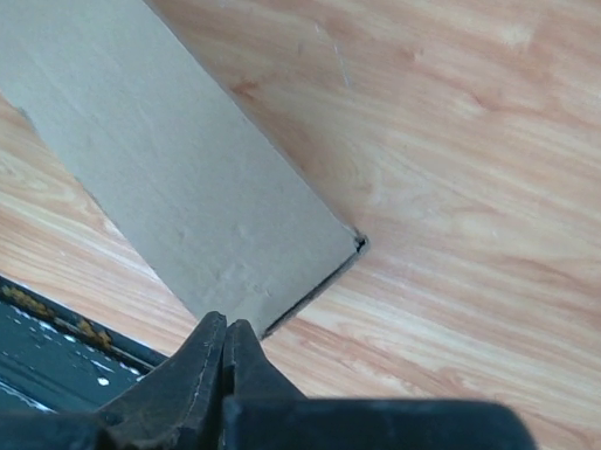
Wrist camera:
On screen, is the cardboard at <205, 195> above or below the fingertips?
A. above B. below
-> A.
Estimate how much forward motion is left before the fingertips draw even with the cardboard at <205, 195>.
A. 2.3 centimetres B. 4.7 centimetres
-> B.
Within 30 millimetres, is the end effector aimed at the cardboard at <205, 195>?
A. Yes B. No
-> A.
